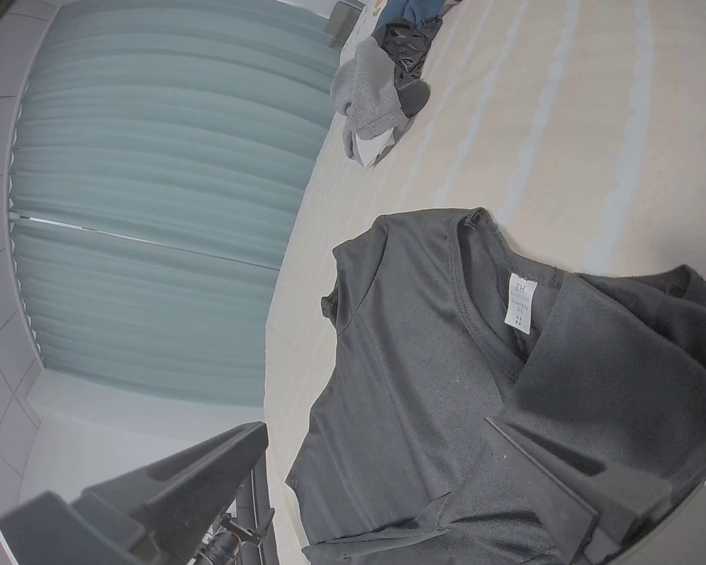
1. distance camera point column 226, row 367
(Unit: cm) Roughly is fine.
200 centimetres
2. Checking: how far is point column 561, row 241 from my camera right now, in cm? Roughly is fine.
11 centimetres
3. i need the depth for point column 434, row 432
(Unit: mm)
154 millimetres
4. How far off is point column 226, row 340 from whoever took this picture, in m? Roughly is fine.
1.87 metres
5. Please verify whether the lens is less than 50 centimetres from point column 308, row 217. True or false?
False
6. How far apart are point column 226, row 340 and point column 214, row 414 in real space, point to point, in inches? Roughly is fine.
36 inches
